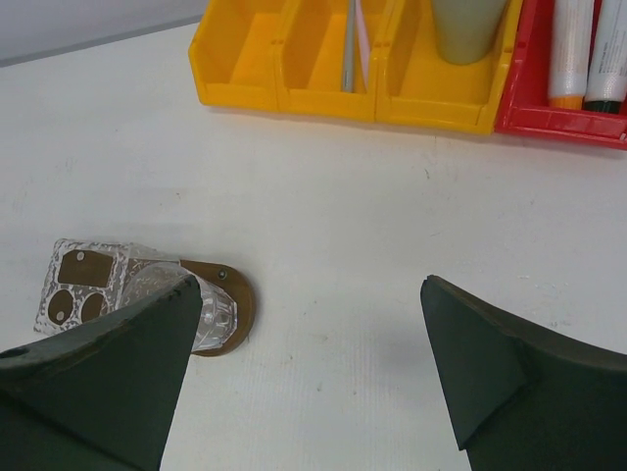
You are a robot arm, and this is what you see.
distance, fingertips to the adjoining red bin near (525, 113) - 31.3 centimeters
